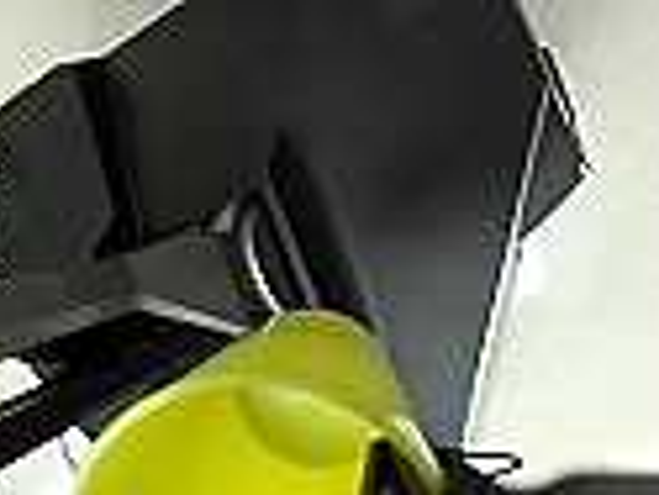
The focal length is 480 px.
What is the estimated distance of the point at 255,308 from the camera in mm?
335

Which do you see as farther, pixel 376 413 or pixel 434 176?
pixel 434 176

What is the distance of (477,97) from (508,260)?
0.425 feet

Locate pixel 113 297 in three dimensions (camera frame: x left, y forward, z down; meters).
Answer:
(0.114, 0.253, 0.027)

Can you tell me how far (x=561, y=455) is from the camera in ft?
2.215

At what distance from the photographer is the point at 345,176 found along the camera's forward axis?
403 millimetres

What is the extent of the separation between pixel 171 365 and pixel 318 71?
0.274 meters

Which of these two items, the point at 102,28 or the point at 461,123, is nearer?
the point at 461,123

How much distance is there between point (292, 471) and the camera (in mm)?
168

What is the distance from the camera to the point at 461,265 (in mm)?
372

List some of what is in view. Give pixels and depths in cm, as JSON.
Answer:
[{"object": "bright yellow-green bowl", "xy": [271, 423], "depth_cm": 17.0}]

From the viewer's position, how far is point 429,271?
38.0cm

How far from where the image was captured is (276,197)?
38.1 centimetres

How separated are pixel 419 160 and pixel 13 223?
0.484 meters

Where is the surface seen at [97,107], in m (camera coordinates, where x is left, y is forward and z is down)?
(0.262, 0.538, -0.158)

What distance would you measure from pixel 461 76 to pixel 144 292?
0.931ft

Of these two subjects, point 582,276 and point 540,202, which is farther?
point 582,276

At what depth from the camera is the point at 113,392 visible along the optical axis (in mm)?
242
